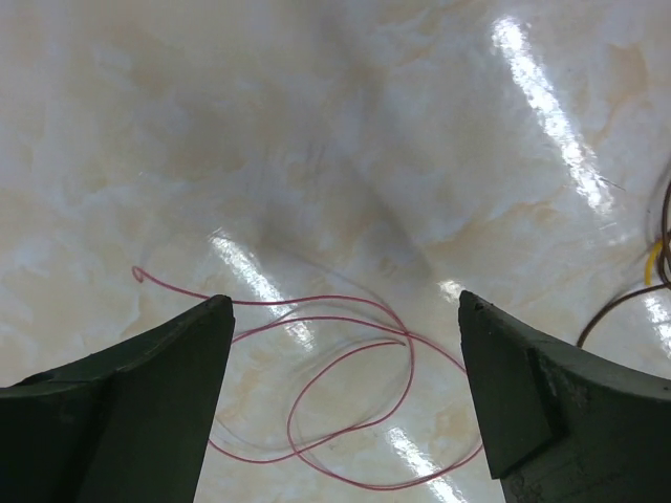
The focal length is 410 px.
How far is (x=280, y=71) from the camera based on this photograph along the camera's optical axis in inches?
5.71

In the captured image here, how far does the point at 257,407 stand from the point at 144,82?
151 millimetres

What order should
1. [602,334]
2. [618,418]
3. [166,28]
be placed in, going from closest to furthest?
[618,418] < [166,28] < [602,334]

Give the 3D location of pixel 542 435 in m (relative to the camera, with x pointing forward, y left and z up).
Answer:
(0.084, -0.042, -0.038)

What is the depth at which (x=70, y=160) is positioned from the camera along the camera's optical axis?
0.530 feet

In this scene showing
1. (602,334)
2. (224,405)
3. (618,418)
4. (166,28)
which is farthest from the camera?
(224,405)

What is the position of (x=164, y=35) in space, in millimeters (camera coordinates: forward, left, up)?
(143, 62, 77)

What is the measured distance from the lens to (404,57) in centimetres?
14.1

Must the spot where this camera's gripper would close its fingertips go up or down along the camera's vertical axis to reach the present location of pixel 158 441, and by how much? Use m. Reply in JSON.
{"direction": "down", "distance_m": 0.023}

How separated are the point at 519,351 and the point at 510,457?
0.029 m

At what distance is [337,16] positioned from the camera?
0.138 m

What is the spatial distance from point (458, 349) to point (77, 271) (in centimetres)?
17.3

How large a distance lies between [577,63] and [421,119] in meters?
0.055

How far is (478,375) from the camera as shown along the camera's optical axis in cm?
12.4

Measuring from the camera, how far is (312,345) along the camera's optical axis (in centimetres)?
18.5

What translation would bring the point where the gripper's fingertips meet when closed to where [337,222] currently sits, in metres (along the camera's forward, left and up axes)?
(0.015, 0.002, 0.031)

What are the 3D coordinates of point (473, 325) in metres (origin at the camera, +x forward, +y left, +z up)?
(0.130, -0.042, -0.023)

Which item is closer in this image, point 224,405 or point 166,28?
point 166,28

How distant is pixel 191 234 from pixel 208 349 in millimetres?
64

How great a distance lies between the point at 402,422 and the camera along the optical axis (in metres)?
0.198

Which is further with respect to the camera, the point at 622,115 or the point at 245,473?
the point at 245,473

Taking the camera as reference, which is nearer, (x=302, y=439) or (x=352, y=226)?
(x=352, y=226)

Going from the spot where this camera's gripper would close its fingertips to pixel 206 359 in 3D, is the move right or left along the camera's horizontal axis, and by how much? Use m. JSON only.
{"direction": "left", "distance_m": 0.041}

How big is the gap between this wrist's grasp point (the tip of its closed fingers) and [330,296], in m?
0.027

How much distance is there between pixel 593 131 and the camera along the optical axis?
0.145m

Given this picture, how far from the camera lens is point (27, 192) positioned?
168 millimetres

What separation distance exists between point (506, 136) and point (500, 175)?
0.014m
